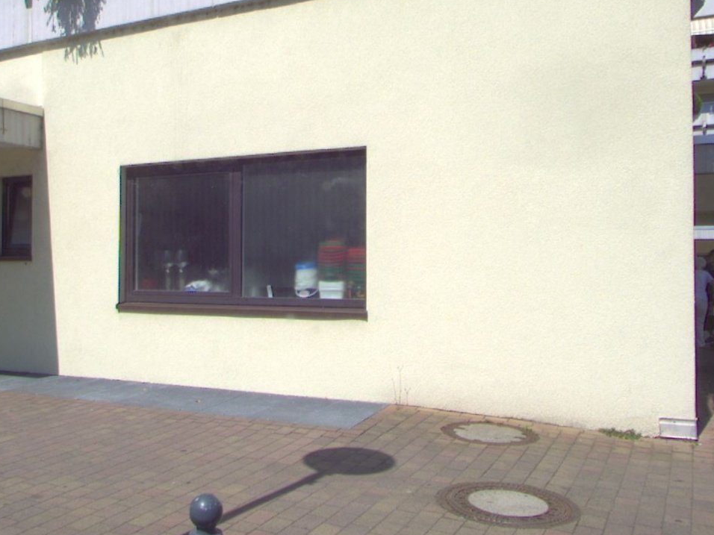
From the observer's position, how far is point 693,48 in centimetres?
598

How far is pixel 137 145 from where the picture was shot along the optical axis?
25.8ft

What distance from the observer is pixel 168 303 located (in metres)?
7.77

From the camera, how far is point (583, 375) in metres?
6.27

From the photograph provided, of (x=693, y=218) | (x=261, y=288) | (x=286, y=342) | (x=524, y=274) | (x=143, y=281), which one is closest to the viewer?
(x=693, y=218)

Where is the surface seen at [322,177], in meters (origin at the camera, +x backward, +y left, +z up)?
(-7.20, 0.35, 0.86)

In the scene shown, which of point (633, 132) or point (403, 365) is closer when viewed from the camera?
point (633, 132)

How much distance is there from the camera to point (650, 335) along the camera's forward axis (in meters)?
6.10

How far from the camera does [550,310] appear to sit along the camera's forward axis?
20.9 feet

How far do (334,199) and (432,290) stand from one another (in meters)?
1.28

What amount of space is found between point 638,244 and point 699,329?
2.47 feet

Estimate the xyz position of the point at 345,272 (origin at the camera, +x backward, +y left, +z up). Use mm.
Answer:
(-7151, 126, -46)

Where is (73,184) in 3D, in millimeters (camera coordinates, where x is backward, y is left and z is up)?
(-8254, 3325, 929)

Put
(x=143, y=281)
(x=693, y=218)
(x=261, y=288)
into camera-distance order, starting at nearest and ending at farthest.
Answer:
1. (x=693, y=218)
2. (x=261, y=288)
3. (x=143, y=281)

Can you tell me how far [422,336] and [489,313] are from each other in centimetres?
63

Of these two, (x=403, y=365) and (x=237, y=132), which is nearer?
(x=403, y=365)

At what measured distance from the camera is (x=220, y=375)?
750cm

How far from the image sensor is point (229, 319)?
24.5 feet

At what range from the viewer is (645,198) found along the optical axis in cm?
610

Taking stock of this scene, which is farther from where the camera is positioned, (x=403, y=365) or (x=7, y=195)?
(x=7, y=195)

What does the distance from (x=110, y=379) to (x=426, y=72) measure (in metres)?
4.64

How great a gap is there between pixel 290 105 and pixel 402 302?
216 centimetres

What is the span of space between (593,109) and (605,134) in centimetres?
22
